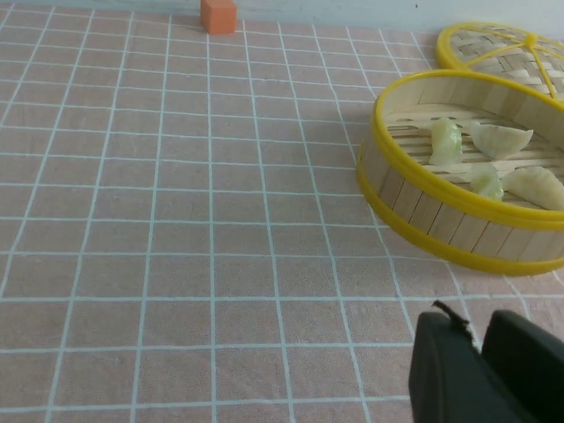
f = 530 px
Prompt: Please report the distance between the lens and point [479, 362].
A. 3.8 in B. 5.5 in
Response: A.

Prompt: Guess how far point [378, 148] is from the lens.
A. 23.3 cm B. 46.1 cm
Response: B.

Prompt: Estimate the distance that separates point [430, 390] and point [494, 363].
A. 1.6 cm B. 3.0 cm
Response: A.

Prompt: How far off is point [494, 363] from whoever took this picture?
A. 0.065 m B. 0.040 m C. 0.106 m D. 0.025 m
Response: C.

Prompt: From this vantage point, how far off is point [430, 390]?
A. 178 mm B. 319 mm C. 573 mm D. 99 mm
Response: D.

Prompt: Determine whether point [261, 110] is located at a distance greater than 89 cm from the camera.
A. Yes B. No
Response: B.

